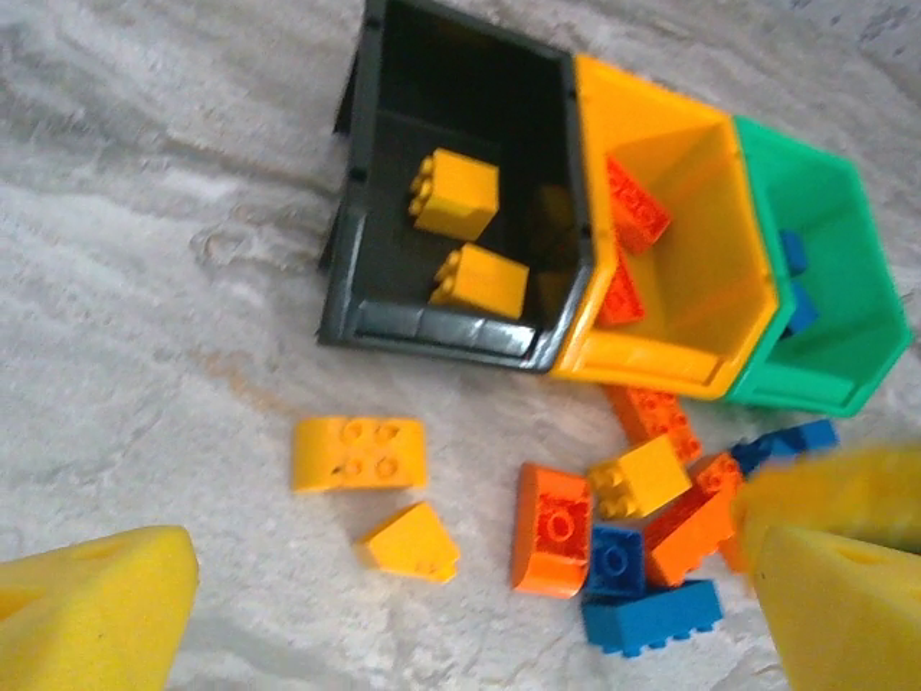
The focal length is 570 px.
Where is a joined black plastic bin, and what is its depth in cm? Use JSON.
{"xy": [446, 79], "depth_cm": 32.8}
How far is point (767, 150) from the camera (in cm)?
38.2
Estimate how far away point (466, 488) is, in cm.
28.8
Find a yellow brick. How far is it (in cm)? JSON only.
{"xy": [340, 452], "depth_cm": 25.0}
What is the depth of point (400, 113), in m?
0.351
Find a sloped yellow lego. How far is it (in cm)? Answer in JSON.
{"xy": [410, 546], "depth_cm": 23.7}
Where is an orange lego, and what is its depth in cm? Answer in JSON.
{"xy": [554, 503], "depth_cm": 28.7}
